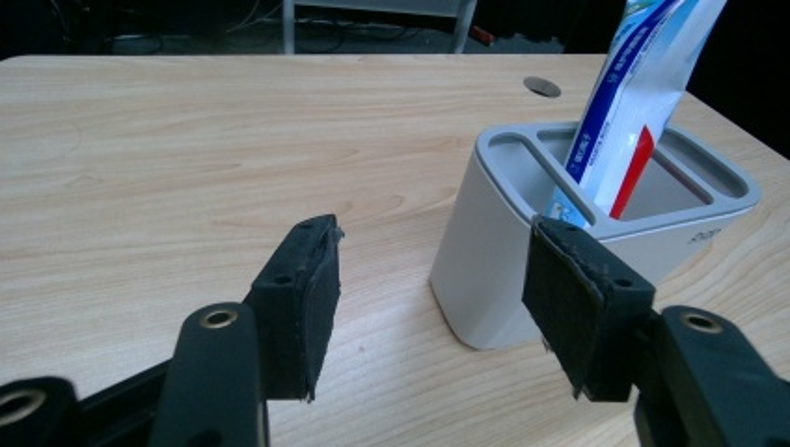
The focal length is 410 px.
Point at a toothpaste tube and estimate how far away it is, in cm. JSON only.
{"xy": [666, 27], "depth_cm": 19.1}
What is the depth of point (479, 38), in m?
2.172
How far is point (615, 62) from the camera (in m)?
0.202
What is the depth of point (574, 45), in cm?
166.5
